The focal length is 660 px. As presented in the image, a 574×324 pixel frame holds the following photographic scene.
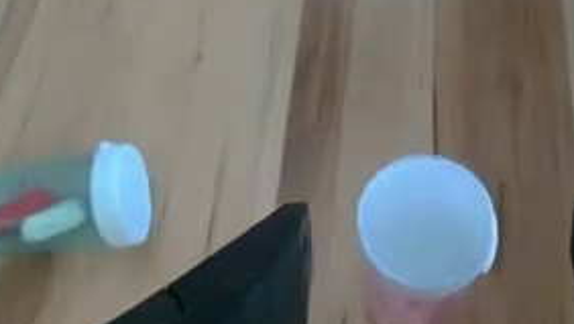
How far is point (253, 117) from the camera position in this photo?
0.667 feet

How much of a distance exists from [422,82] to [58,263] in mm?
116

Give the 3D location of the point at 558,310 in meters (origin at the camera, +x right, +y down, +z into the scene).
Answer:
(0.073, 0.040, 0.170)

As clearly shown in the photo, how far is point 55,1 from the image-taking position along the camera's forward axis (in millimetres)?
229

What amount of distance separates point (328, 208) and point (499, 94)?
0.065 m

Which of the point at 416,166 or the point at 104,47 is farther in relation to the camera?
the point at 104,47

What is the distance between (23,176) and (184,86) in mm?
51

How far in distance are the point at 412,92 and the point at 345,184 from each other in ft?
0.121

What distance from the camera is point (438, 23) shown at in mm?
211

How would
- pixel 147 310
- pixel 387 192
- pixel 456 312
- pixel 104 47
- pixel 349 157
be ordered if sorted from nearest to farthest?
pixel 147 310 < pixel 387 192 < pixel 456 312 < pixel 349 157 < pixel 104 47

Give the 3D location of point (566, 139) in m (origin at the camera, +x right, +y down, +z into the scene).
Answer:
(0.085, -0.007, 0.189)

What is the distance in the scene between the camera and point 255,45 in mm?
214

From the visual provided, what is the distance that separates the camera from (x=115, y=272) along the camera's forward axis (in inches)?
7.39

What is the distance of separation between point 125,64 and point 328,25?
0.215 feet

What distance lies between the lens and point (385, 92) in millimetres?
202

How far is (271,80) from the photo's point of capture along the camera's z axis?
20.8cm

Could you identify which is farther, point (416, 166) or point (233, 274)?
point (416, 166)

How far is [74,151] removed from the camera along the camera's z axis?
20.4 cm

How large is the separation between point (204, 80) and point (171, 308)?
0.144 metres

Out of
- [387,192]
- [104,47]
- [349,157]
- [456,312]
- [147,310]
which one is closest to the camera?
[147,310]

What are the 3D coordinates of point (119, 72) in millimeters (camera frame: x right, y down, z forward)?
(-51, -28, 215)

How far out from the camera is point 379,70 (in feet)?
0.675

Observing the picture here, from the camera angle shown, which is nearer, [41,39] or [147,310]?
[147,310]
